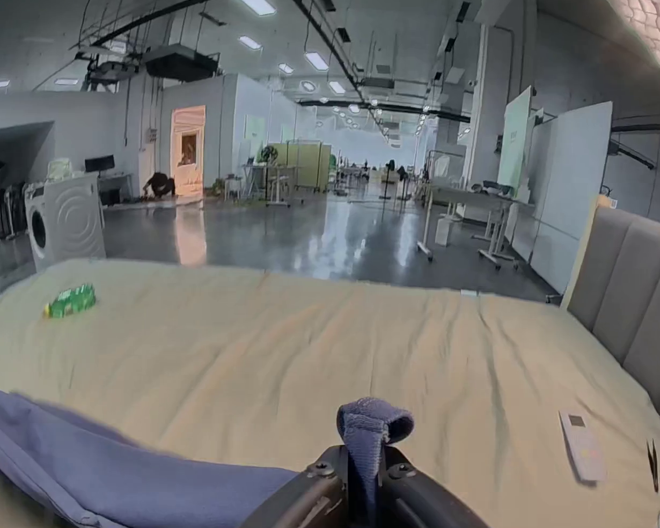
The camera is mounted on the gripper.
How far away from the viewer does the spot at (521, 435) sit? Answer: 0.324 m.
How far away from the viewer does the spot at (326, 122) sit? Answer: 6.779 m.
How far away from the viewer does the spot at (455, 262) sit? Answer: 2.898 m.
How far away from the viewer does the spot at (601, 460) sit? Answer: 0.243 m.
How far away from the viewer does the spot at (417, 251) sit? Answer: 3.157 m.
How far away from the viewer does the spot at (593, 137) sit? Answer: 1.763 m.
